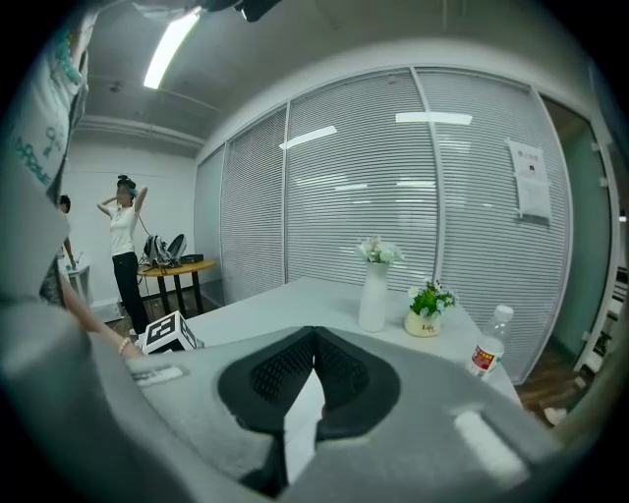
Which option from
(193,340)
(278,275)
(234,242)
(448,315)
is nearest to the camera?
(193,340)

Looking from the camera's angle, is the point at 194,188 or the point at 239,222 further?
the point at 194,188

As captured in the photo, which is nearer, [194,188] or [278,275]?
[278,275]

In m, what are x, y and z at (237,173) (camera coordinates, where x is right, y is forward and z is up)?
(-0.946, 1.531, 0.948)

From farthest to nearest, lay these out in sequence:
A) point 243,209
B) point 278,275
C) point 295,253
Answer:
point 243,209 → point 278,275 → point 295,253

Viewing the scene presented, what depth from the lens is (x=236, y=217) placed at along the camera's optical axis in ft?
5.14

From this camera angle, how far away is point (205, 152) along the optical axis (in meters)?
1.97

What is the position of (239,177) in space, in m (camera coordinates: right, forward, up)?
(-0.898, 1.509, 0.877)

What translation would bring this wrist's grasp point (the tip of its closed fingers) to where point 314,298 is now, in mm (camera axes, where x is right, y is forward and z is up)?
(0, 644, -186)

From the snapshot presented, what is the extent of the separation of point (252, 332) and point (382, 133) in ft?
4.29

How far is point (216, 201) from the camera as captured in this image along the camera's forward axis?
1802 millimetres

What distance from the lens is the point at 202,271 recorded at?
219.6cm

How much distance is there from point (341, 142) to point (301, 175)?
399mm

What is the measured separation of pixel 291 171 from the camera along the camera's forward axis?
1159 mm

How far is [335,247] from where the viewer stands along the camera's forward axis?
3.389ft

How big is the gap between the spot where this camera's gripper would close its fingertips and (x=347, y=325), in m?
0.46

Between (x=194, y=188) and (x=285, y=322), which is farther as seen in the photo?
(x=194, y=188)

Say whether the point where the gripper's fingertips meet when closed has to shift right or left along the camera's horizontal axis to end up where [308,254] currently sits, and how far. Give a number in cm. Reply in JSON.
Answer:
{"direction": "left", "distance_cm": 5.7}

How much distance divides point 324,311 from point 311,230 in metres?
0.67

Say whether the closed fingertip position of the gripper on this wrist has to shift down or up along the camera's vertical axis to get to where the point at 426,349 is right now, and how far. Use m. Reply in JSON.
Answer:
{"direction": "down", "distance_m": 0.231}

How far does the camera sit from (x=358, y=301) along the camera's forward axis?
2.331 feet

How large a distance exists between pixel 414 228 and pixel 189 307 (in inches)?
112.48

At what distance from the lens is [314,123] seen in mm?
1018

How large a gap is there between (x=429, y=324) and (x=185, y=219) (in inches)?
134.89

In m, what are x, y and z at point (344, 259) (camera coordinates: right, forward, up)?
(0.194, 1.008, -0.052)

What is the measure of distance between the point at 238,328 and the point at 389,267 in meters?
0.86

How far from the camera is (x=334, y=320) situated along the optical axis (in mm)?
531
